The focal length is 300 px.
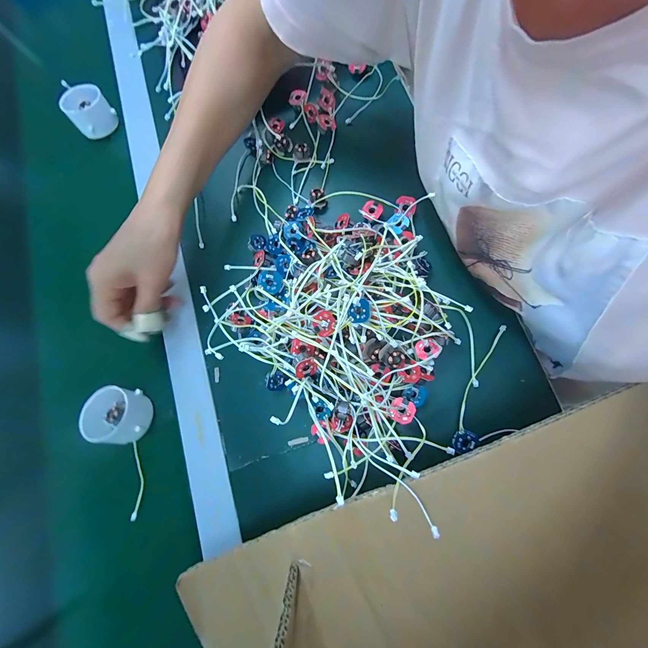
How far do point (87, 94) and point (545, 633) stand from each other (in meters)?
0.68

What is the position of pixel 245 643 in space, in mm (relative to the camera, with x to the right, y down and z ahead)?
(-54, 220, 210)

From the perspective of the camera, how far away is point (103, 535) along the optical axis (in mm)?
371

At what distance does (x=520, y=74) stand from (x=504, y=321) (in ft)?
0.62

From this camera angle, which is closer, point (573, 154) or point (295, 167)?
point (573, 154)

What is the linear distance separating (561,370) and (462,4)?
0.25 m

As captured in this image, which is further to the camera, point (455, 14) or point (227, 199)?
point (227, 199)

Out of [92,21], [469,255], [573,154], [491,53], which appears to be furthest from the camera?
[92,21]

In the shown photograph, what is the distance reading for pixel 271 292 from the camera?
0.824ft

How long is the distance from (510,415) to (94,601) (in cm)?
50.0

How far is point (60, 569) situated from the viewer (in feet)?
1.14

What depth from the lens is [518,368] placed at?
263 mm

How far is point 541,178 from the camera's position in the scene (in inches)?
5.66

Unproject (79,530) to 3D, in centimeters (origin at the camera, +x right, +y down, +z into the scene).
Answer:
(-28.9, 24.4, 36.1)

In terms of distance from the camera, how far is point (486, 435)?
0.832 ft

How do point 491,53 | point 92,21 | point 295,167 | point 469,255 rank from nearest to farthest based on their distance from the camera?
point 491,53, point 469,255, point 295,167, point 92,21

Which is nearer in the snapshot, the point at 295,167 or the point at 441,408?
the point at 441,408

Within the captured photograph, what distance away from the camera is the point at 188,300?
1.075ft

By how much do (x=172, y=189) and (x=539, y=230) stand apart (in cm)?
26.7

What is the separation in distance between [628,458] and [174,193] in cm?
37.1

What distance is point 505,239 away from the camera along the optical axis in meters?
0.21

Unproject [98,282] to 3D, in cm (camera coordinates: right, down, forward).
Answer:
(-18.3, -3.3, 24.7)

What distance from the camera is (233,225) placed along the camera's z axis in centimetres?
34.9
